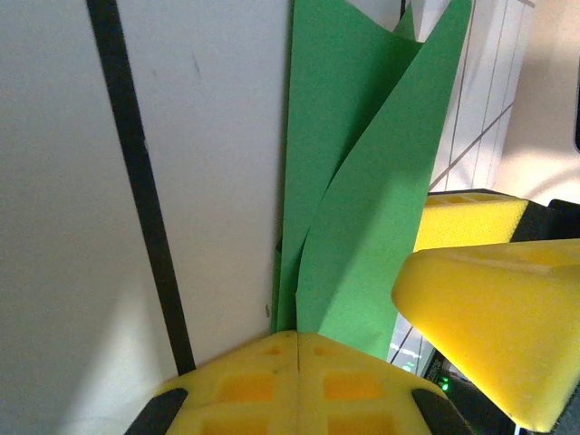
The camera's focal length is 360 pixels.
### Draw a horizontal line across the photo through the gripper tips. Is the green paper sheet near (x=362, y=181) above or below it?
above

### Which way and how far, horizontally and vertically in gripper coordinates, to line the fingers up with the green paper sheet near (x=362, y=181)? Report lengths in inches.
right 0.7 in, then up 1.5 in

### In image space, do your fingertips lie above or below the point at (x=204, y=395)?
above

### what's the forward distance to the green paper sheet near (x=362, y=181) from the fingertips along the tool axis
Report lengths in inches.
roughly 0.9 in

